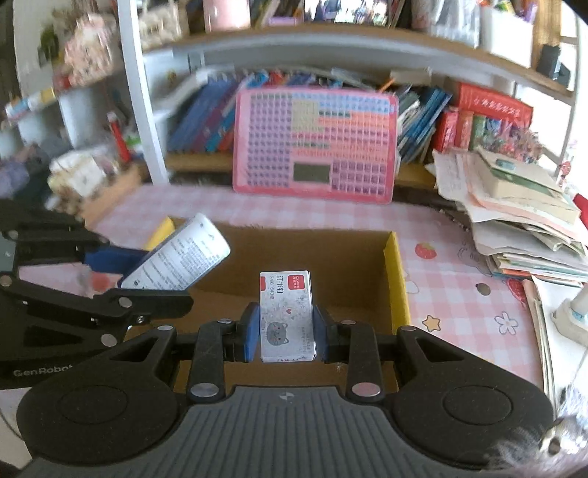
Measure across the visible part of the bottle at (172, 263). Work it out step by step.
Actual size: about 3.2 cm
Edges: (157, 245), (191, 286)
Apparent size = sqrt((191 - 157)^2 + (286 - 245)^2) = 53 px
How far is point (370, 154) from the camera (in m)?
0.480
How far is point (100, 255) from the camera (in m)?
0.140
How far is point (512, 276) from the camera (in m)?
0.331
